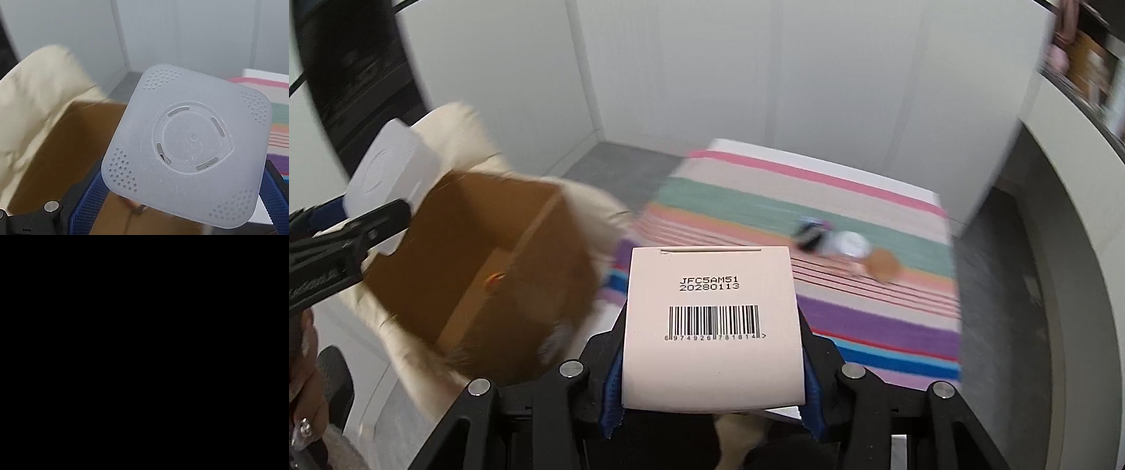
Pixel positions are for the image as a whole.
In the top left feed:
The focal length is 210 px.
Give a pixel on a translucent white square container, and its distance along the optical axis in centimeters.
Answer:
(189, 142), 9.9 centimeters

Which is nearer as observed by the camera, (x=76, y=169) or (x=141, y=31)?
(x=76, y=169)

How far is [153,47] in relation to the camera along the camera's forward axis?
1353 mm

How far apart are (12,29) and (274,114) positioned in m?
1.011

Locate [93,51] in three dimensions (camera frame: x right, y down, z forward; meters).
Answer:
(-0.316, -0.384, 1.212)

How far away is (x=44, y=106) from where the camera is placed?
1.705ft

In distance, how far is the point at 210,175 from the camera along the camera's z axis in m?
0.092

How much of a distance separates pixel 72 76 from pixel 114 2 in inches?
36.28

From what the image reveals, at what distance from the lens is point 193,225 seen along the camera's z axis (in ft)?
1.347

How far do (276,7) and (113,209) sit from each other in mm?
1088

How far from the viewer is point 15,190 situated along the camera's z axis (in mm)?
297

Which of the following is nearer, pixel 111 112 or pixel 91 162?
pixel 111 112

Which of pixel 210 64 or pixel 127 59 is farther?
pixel 127 59

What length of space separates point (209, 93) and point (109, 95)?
1379 mm

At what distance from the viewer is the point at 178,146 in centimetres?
10.0

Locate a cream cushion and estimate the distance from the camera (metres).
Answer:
(10,115), 0.445 metres

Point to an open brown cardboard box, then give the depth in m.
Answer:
(73,149), 0.455 m

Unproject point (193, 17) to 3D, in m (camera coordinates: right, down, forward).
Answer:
(0.257, -0.558, 1.067)

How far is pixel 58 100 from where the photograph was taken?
0.534 m

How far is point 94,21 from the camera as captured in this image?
113.8cm
